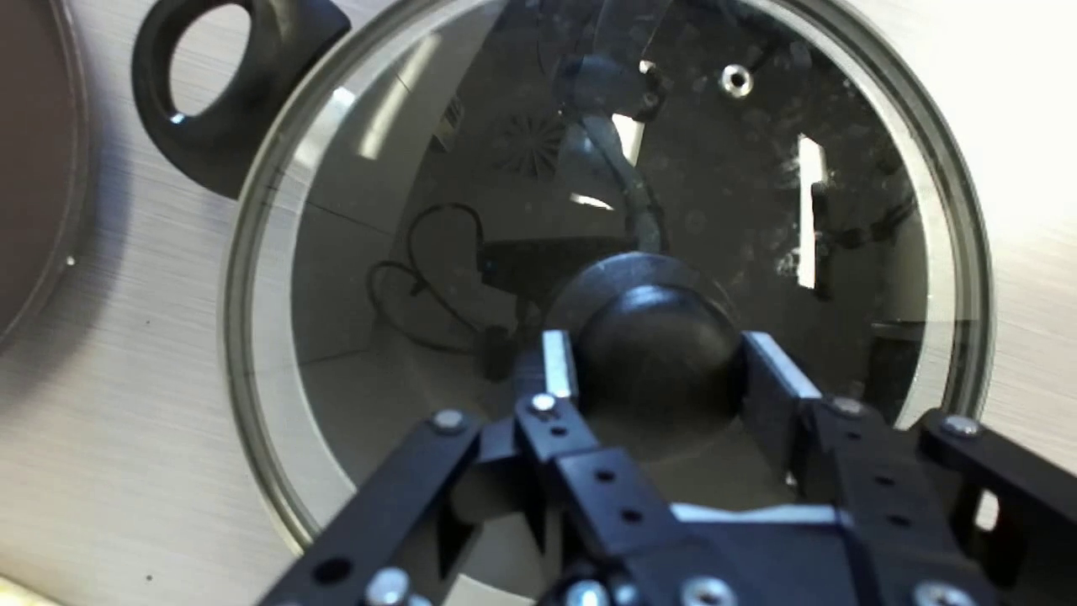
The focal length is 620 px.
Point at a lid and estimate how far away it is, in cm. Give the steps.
Pixel: (480, 120)
Edge pixels: (227, 297), (959, 157)
Size in pixels = sqrt((959 - 227)^2 + (297 - 157)^2) = 745 px
Real size ≈ 24.4 cm
Depth = focal length * real size / size in pixels = 620 * 24.4 / 745 = 20.3 cm
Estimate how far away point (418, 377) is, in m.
0.211
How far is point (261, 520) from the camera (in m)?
0.358
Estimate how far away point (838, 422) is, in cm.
12.2
